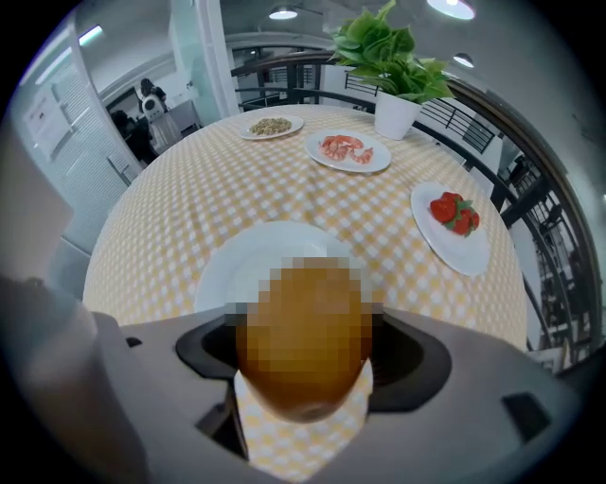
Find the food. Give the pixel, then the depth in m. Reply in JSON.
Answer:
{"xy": [306, 346], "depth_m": 0.055}

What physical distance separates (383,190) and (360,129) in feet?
0.769

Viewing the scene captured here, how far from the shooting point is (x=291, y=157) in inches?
8.73

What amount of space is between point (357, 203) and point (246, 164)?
7.56 inches

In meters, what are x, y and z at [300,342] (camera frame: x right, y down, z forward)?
(-0.002, 0.046, 0.055)

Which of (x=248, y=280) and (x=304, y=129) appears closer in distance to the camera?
(x=248, y=280)

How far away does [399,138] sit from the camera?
266mm

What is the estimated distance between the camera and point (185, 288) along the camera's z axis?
0.407ft

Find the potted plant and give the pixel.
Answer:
[388, 62]

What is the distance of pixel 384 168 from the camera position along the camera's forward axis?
0.689 feet

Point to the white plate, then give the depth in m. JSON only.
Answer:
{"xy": [236, 264], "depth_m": 0.137}

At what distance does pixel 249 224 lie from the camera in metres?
0.160

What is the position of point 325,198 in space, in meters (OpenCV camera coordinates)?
(0.025, -0.052, 0.176)

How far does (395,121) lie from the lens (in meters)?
0.230

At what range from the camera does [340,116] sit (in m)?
0.334

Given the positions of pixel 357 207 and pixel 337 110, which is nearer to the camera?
pixel 357 207

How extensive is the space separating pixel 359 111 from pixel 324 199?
0.480m

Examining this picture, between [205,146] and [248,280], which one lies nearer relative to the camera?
[248,280]

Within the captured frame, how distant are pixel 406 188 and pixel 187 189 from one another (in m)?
0.362

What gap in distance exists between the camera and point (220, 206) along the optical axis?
17.4 centimetres
